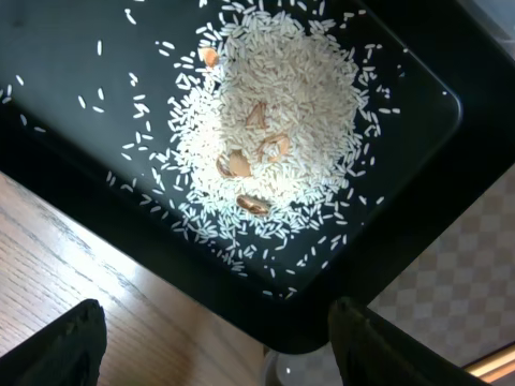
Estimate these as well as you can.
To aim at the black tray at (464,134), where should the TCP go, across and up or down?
Go 144 mm to the right and 15 mm up.
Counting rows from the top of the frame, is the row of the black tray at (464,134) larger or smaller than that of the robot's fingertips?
The row number is smaller for the black tray at (464,134).
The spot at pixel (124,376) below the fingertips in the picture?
Yes.
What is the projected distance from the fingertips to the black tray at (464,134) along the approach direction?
Approx. 124 mm.
